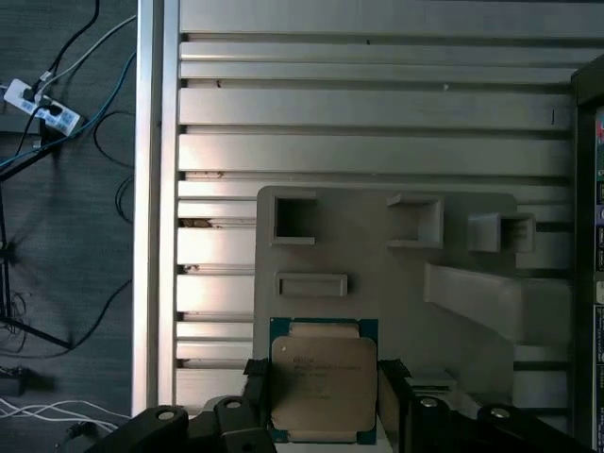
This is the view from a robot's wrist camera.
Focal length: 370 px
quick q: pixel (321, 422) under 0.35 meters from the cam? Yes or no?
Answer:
Yes
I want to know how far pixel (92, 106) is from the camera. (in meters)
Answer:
1.138 meters
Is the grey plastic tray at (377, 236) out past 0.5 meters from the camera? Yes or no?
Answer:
No
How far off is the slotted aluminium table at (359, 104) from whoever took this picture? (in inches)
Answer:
12.4 inches
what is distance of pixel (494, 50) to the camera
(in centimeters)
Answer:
31.7 centimeters
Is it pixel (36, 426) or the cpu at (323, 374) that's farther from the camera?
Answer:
Pixel (36, 426)
